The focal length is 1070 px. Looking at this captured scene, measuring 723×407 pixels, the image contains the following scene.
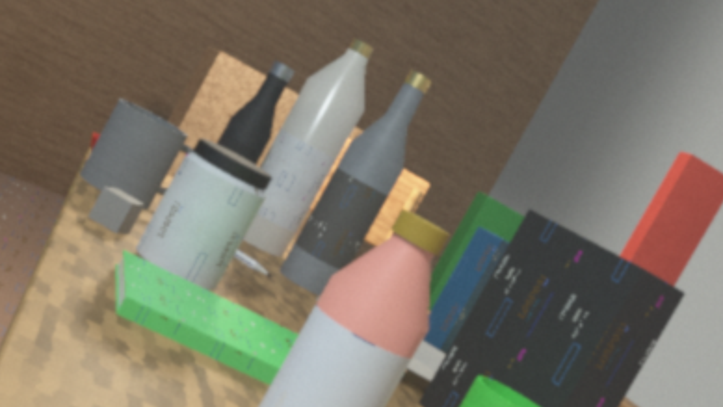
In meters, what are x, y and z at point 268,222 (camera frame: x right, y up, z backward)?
(-0.125, -0.025, -1.446)

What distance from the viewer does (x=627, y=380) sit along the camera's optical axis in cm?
91.2

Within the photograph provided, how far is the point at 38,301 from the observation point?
69.4 centimetres

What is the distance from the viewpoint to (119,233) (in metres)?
1.04

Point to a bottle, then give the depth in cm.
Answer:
(354, 194), 131.9 cm

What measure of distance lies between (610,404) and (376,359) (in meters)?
0.41

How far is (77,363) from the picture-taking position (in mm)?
621

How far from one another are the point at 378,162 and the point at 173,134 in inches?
9.89

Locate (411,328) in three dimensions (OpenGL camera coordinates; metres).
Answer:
(0.027, -0.066, -0.569)

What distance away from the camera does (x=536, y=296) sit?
37.77 inches

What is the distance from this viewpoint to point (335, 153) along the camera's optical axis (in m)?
1.46

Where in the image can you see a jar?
[205,214]

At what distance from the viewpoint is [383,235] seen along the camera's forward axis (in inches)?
116.59

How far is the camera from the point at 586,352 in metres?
0.89
